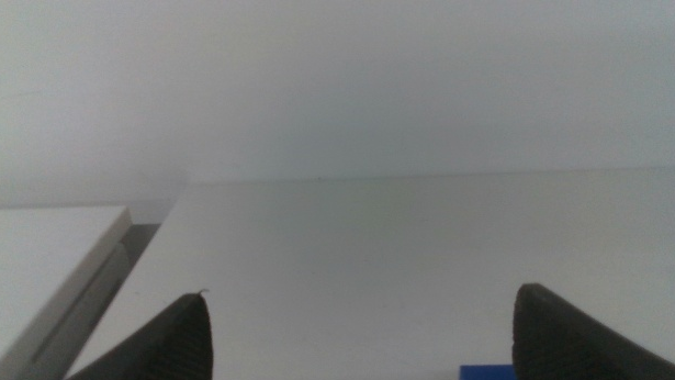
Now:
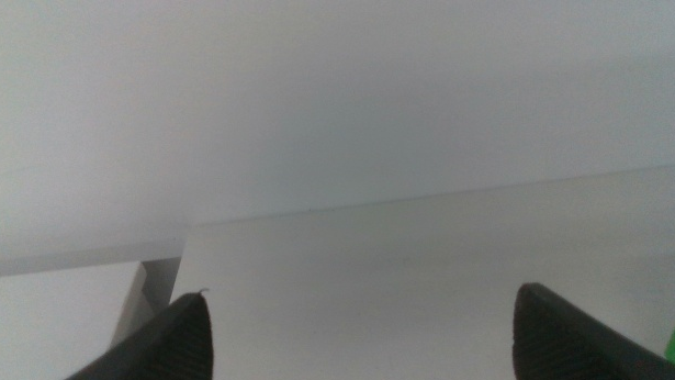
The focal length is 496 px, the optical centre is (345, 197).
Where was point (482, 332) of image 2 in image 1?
[511, 285]
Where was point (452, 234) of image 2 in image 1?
[475, 204]
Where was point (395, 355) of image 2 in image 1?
[406, 299]
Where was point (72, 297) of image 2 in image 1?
[43, 230]
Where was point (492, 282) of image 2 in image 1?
[521, 245]
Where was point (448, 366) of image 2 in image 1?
[470, 312]
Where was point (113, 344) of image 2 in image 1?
[77, 273]
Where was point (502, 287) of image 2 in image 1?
[533, 248]
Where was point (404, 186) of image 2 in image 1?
[423, 159]
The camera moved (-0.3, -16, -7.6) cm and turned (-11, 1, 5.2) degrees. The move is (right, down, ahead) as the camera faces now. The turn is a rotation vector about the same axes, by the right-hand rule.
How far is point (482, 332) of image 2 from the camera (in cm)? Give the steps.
In image 1: (511, 285)
Lens distortion: small
Without the rotation = (511, 285) rotated by (11, -1, -5.2) degrees = (502, 174)
Parallax in y = 174 - 332 = -158 px
Pixels from centre = 174 - 197 = -23 px
Depth = (focal length * move down - pixels from centre * move ahead) / parallax = (496 * (-16) - (-23) * (-7.6)) / (-158) = (-7936 - 174.8) / (-158) = -8110.8 / (-158) = 51.3 cm
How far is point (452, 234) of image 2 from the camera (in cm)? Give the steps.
In image 1: (475, 204)
Lens distortion: small
Without the rotation = (475, 204) rotated by (11, -1, -5.2) degrees = (464, 96)
Parallax in y = 96 - 234 = -138 px
Pixels from centre = 96 - 197 = -101 px
Depth = (focal length * move down - pixels from centre * move ahead) / parallax = (496 * (-16) - (-101) * (-7.6)) / (-138) = (-7936 - 767.6) / (-138) = -8703.6 / (-138) = 63.1 cm
